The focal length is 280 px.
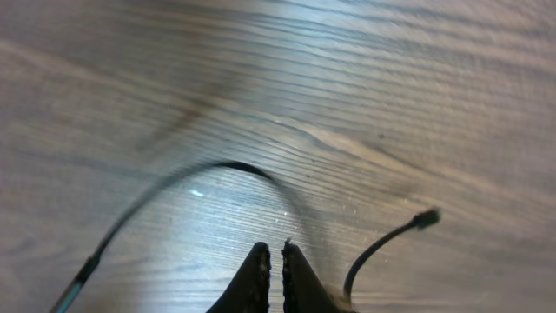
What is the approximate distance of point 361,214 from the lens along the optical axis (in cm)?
26.5

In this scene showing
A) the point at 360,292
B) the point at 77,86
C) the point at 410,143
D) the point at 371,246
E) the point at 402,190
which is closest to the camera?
the point at 77,86

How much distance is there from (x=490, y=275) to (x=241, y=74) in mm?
362

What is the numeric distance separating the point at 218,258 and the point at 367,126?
0.602 ft

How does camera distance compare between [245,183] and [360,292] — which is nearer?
[245,183]

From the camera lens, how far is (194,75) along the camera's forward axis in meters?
0.19

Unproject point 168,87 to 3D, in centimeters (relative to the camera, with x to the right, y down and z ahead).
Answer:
(-7.6, -4.8, 19.5)

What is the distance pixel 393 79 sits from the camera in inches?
8.25

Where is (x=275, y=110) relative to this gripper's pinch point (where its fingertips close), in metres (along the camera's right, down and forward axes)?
(-0.002, -0.068, 0.116)

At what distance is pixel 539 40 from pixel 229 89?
9.15 inches

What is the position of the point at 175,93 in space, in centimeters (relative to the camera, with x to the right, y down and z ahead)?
(-7.2, -4.5, 19.8)

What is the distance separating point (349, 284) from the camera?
30.9 cm

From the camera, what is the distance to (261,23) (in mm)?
183

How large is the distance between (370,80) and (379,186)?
9.7 cm

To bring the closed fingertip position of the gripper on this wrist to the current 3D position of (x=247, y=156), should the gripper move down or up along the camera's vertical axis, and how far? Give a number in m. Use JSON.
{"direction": "up", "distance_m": 0.035}

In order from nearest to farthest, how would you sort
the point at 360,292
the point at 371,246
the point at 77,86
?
the point at 77,86, the point at 371,246, the point at 360,292

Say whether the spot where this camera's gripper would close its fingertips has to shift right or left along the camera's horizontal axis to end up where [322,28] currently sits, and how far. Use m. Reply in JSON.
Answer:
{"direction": "right", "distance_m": 0.030}

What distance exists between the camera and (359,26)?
0.625ft

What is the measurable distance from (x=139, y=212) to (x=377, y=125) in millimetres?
210

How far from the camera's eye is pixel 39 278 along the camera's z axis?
260 millimetres

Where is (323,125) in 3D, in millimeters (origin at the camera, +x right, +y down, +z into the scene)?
(35, -25, 220)

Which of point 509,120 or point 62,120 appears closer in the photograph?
point 62,120

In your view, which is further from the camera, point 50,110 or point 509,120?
point 509,120

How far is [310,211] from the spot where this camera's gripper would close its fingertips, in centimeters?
16.5

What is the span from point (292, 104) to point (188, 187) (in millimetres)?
108

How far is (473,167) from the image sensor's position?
0.835ft

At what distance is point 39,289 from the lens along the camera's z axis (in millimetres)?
266
